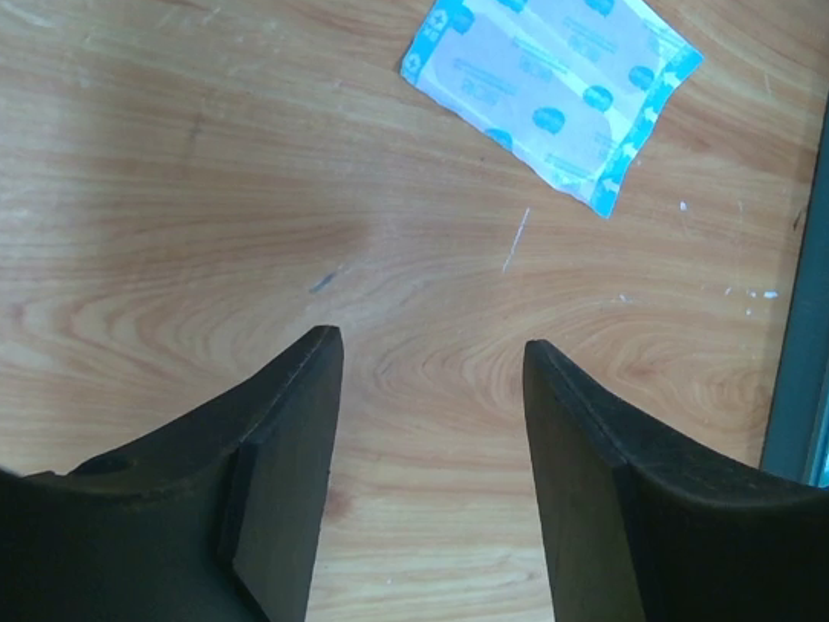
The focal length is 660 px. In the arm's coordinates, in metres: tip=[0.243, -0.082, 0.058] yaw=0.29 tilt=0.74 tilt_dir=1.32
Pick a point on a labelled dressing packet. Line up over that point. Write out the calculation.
Labelled dressing packet: pixel (548, 58)
Going straight down, the gripper lands at: (356, 286)
Gap right in the picture ~ 0.061 m
Gap up in the picture ~ 0.066 m
Picture right, in the arm's axes = (cos(yaw), sin(yaw)) = (cos(0.29), sin(0.29)) = (0.958, 0.286)
Picture up, in the arm's axes = (-sin(yaw), cos(yaw)) = (-0.286, 0.958)
Move = gap right * picture right + gap up * picture up = 0.061 * (0.958, 0.286) + 0.066 * (-0.286, 0.958) = (0.040, 0.081) m
New position = tip + move = (0.243, -0.082) + (0.040, 0.081) = (0.283, -0.001) m
Distance to move = sqrt(0.040**2 + 0.081**2) = 0.090 m
Already lined up (within 0.02 m)? 0.090 >= 0.02, so no
